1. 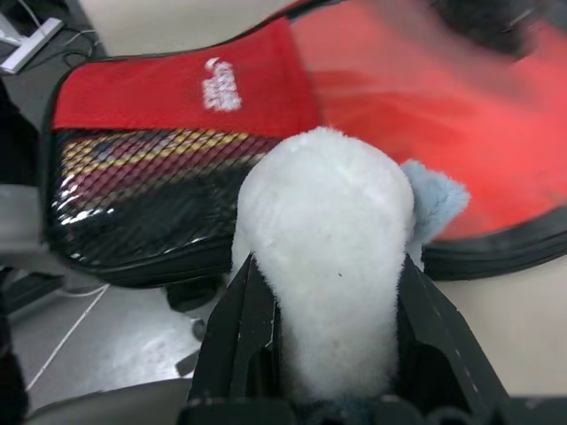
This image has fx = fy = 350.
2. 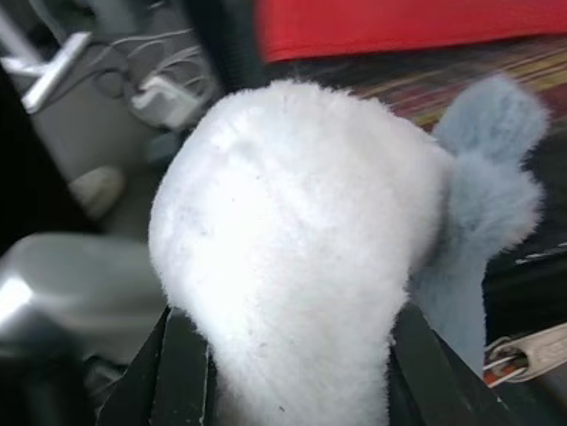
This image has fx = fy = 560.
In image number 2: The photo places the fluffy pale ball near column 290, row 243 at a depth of 7 centimeters.
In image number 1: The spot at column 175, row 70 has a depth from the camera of 17 centimeters.
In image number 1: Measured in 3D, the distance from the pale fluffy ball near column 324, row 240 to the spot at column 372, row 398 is 3 centimeters.
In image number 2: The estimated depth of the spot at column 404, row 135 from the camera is 9 centimeters.
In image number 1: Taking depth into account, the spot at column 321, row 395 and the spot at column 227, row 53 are 16 centimeters apart.
